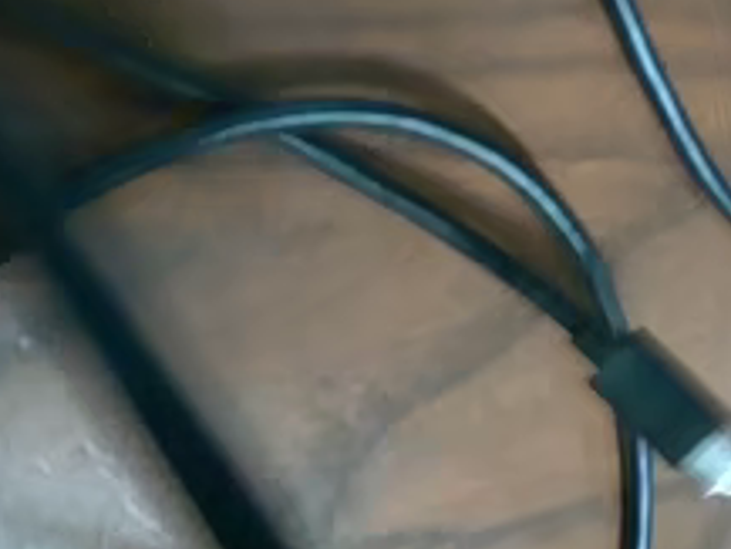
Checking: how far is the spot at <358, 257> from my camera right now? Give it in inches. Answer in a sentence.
The z-distance from the camera to the spot at <358, 257> is 6.7 inches.

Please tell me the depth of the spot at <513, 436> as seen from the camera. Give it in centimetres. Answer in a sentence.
The range from the camera to the spot at <513, 436> is 18.6 centimetres.

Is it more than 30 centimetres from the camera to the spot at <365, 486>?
No

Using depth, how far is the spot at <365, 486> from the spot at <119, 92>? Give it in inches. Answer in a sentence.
Going straight from the spot at <365, 486> to the spot at <119, 92> covers 2.8 inches.

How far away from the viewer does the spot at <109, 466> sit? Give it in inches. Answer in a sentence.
Along the camera's viewing axis, the spot at <109, 466> is 6.2 inches out.

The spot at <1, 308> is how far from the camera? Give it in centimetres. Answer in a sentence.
From where the picture was taken, the spot at <1, 308> is about 14.8 centimetres away.

